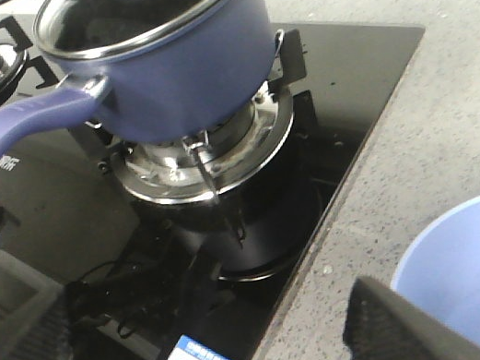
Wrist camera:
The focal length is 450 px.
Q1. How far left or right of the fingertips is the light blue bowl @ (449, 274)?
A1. 123 mm to the right

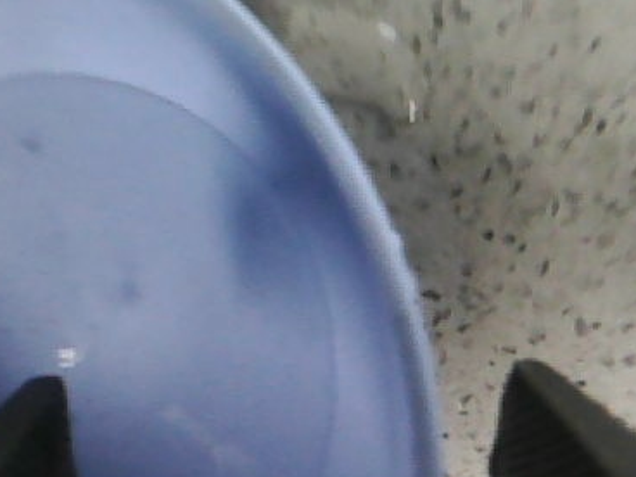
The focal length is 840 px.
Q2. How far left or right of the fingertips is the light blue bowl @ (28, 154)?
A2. 51 mm to the left

